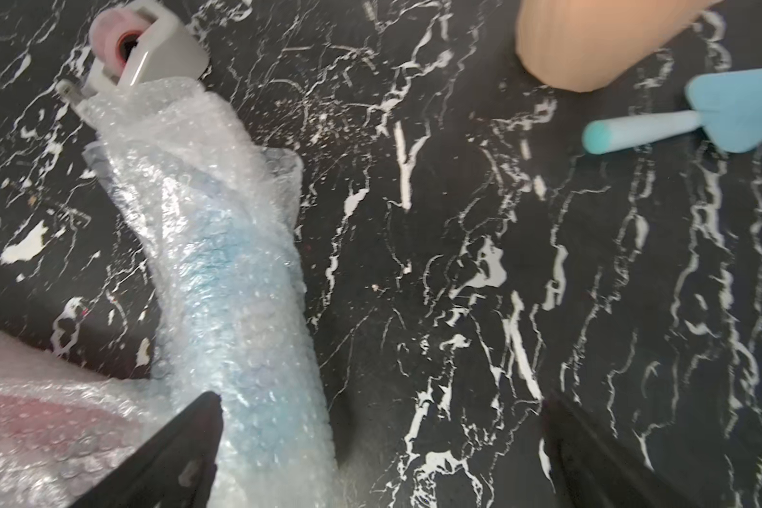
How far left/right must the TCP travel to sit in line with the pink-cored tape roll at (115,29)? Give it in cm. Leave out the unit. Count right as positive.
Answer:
-22
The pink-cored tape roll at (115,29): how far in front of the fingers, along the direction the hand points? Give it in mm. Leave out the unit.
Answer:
238
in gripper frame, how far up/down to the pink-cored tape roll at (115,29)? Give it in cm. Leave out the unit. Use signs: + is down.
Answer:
-10
